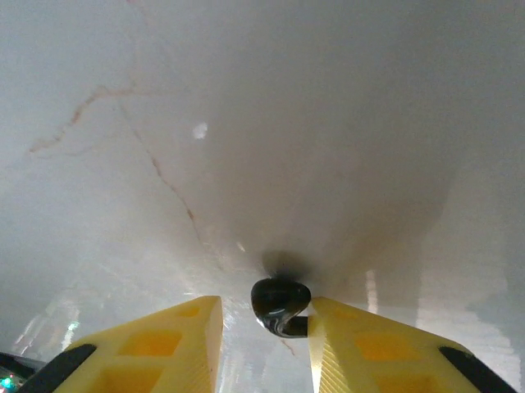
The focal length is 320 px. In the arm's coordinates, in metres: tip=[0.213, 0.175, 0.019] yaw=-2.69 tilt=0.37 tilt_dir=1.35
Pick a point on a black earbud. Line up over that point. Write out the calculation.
Black earbud: at (281, 302)
Where the gripper would land: (265, 311)
Offset right in the picture ≈ 0.005 m
Offset up in the picture ≈ 0.012 m
Picture right, in the arm's axes = (cos(yaw), sin(yaw)) = (cos(-2.69), sin(-2.69)) = (-0.900, -0.436)
Picture up, in the arm's axes = (-sin(yaw), cos(yaw)) = (0.436, -0.900)
Move = offset right × picture right + offset up × picture up = 0.005 × (-0.900, -0.436) + 0.012 × (0.436, -0.900) = (0.001, -0.013) m
Target = tip + move = (0.213, 0.175) + (0.001, -0.013) = (0.214, 0.162) m
Length of the move = √(0.001² + (-0.013)²) = 0.013 m
Already lined up (within 0.02 m)? 0.013 < 0.02, so yes
